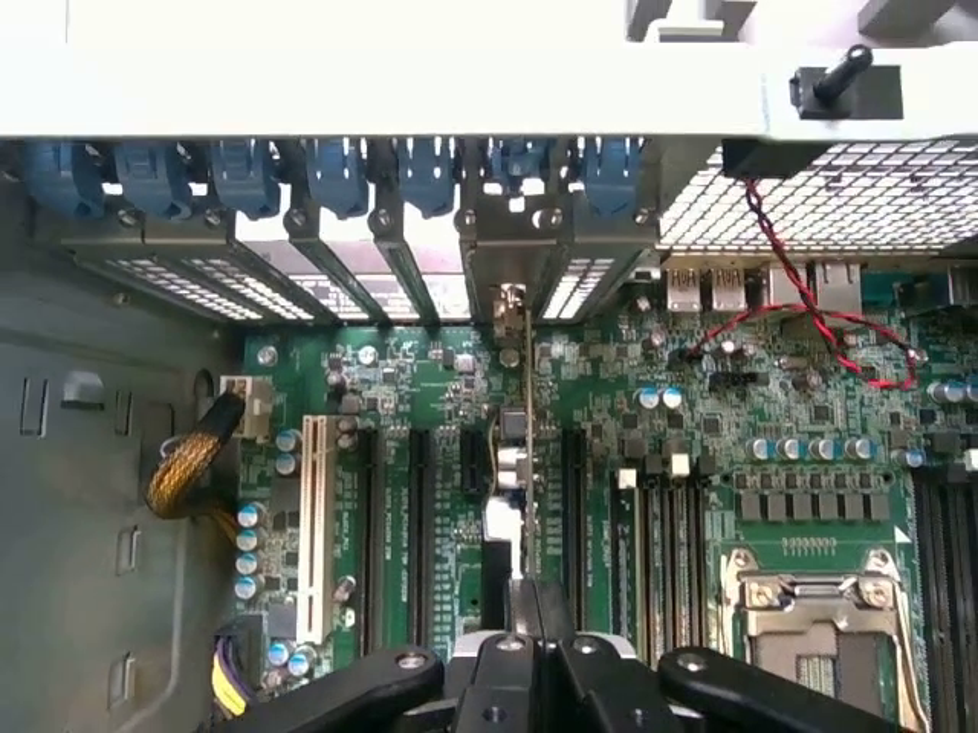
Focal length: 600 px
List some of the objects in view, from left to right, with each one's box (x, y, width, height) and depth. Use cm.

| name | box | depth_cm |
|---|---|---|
| blue plastic clip | [23, 142, 82, 78] | 12.9 |
| blue plastic clip | [115, 142, 78, 78] | 13.0 |
| blue plastic clip | [209, 139, 72, 81] | 12.9 |
| green motherboard | [238, 308, 740, 422] | 24.0 |
| white PCI slot | [296, 415, 40, 229] | 23.5 |
| blue plastic clip | [306, 137, 62, 83] | 13.0 |
| black RAM slot | [356, 429, 29, 226] | 24.4 |
| blue plastic clip | [397, 137, 57, 81] | 13.0 |
| black RAM slot | [408, 429, 28, 218] | 24.5 |
| blue plastic clip | [491, 137, 59, 57] | 13.7 |
| black RAM slot | [561, 429, 27, 200] | 24.4 |
| blue plastic clip | [581, 137, 59, 81] | 12.8 |
| black RAM slot | [607, 472, 16, 163] | 24.0 |
| black RAM slot | [633, 475, 26, 189] | 24.1 |
| black RAM slot | [657, 481, 25, 171] | 24.1 |
| black RAM slot | [685, 478, 23, 168] | 24.0 |
| black toggle switch | [811, 44, 62, 63] | 9.9 |
| black RAM slot | [914, 469, 64, 262] | 24.1 |

